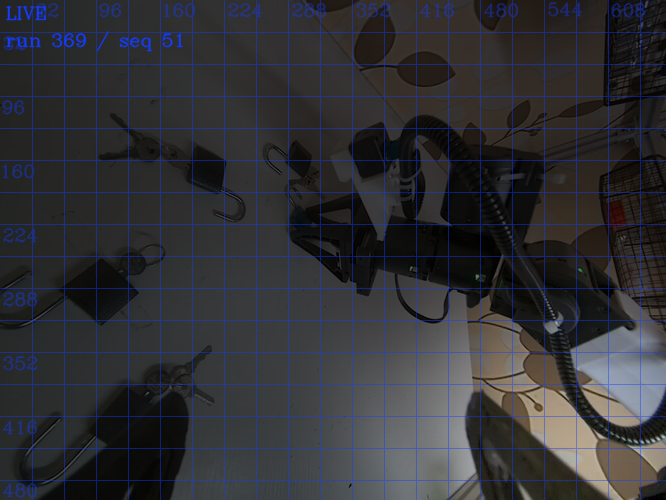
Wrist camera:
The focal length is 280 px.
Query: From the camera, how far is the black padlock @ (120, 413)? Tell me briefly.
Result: Maybe 0.179 m.
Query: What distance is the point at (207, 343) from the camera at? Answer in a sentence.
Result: It's roughly 0.239 m from the lens.
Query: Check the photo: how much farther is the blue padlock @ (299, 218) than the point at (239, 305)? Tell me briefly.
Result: Roughly 0.064 m.
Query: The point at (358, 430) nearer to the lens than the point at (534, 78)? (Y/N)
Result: Y
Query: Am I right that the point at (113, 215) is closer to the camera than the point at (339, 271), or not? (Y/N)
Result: Y
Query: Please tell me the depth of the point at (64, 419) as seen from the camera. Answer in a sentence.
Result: It's about 0.168 m away.
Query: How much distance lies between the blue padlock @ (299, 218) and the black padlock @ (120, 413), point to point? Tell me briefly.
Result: Roughly 0.225 m.
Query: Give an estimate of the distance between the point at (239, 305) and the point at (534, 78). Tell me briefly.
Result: Just about 0.686 m.
